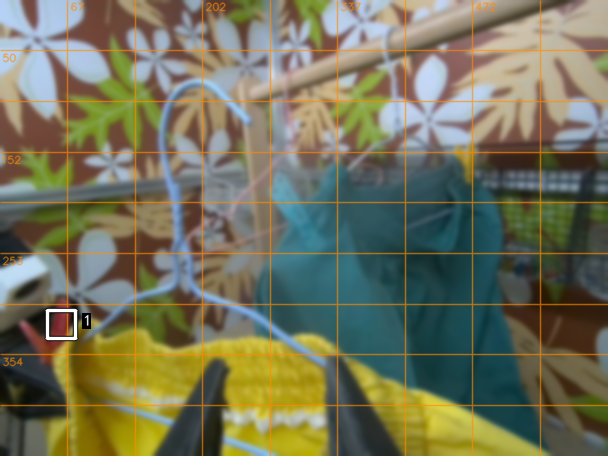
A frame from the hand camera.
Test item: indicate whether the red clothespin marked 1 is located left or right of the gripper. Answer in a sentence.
With respect to the fingers, the red clothespin marked 1 is located on the left.

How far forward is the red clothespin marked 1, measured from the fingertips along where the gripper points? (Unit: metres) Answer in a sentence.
Only counting the approach direction, the red clothespin marked 1 is forward of the fingertip plane by 0.123 m.

